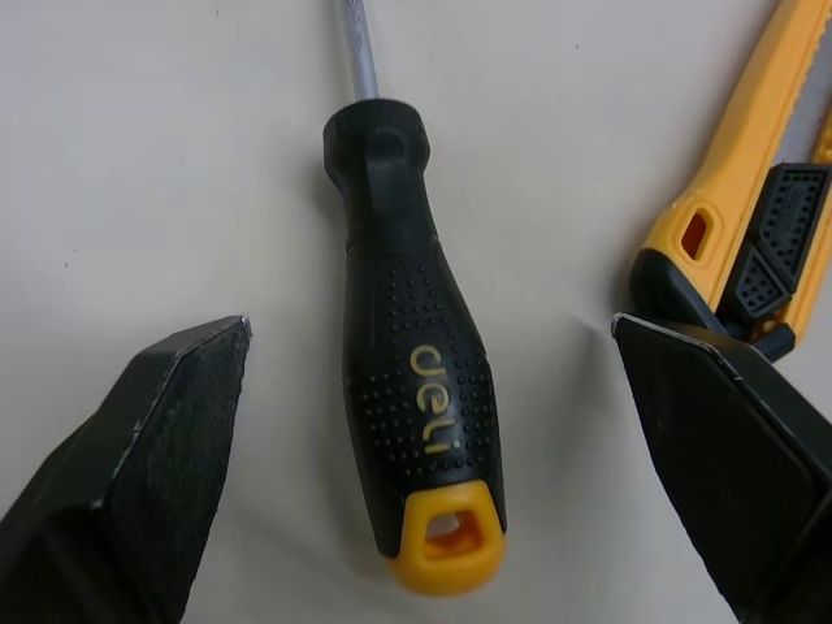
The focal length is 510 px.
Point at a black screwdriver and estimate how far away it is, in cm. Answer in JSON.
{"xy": [420, 402], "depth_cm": 7.9}
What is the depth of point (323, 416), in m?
0.097
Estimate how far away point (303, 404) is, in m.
0.097
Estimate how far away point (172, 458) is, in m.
0.065
